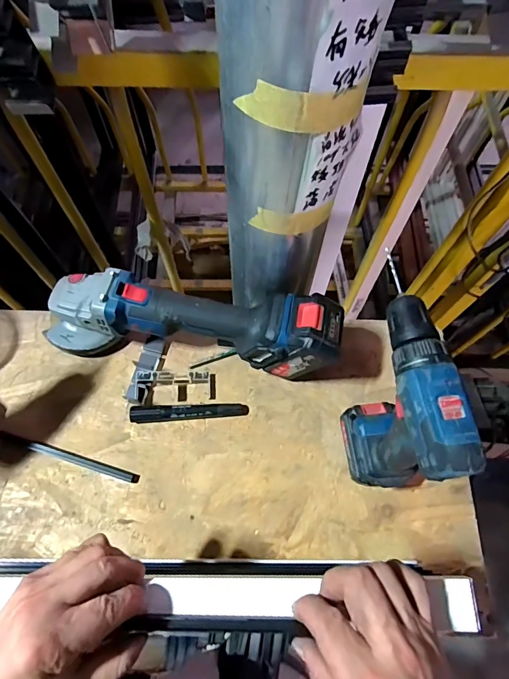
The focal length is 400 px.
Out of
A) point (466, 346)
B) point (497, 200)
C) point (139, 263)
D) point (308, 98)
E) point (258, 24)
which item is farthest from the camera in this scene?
point (139, 263)

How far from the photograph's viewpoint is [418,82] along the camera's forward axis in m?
0.47

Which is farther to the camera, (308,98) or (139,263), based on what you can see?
(139,263)

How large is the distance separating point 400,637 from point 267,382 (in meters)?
0.32

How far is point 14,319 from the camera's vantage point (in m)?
0.56

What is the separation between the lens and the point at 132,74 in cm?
43.6

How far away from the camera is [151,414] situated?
49.8cm

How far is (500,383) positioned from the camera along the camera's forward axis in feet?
4.29

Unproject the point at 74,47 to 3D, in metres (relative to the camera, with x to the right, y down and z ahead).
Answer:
(-0.179, -0.290, 0.398)

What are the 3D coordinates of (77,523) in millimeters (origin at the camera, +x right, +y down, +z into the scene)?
(-206, 214, 466)

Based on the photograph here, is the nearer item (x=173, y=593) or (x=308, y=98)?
(x=308, y=98)

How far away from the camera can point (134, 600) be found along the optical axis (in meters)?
0.29

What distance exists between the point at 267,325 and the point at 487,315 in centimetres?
122.5

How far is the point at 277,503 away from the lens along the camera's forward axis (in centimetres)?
47.6

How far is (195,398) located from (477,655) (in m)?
1.24

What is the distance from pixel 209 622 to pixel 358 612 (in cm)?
12.1

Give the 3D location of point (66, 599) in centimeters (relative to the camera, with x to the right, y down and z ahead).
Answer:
(-12.7, 17.6, 27.1)

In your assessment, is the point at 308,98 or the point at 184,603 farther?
the point at 184,603

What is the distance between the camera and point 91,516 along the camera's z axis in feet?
1.54

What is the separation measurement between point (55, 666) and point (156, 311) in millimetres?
323

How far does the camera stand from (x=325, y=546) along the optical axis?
46.1 centimetres

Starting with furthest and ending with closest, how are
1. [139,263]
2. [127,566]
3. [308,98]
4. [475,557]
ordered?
[139,263] → [475,557] → [127,566] → [308,98]

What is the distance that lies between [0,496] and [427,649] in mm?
468
